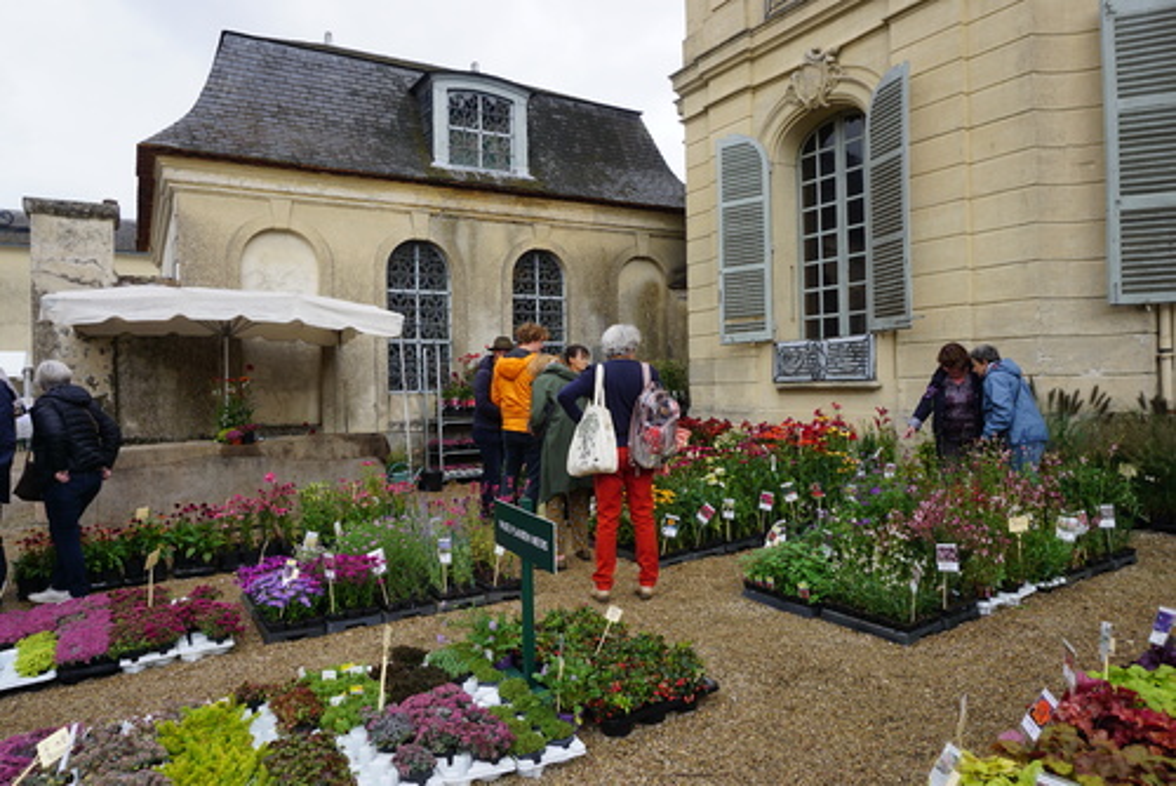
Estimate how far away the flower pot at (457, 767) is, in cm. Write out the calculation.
Edge pixels: (439, 763), (472, 763)
True span ≈ 12.5 cm
Span in the image = 472 - 439 = 33 px
Focal length ≈ 730 px
Depth = focal length × true span / span in the image = 730 × 12.5 / 33 = 276.5 cm
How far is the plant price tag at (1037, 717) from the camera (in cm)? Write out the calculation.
Edge pixels: (1052, 694), (1025, 733)
True span ≈ 15.4 cm
Span in the image = √((1052 - 1025)² + (733 - 694)²) = 47 px
Depth = focal length × true span / span in the image = 730 × 15.4 / 47 = 239.2 cm
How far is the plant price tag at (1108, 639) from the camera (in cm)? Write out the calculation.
Edge pixels: (1106, 621), (1106, 664)
True span ≈ 16.0 cm
Span in the image = 664 - 621 = 43 px
Depth = focal length × true span / span in the image = 730 × 16.0 / 43 = 271.6 cm
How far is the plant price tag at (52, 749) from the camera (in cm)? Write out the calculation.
Edge pixels: (36, 759), (73, 734)
True span ≈ 14.7 cm
Span in the image = √((73 - 36)² + (759 - 734)²) = 45 px
Depth = focal length × true span / span in the image = 730 × 14.7 / 45 = 238.5 cm
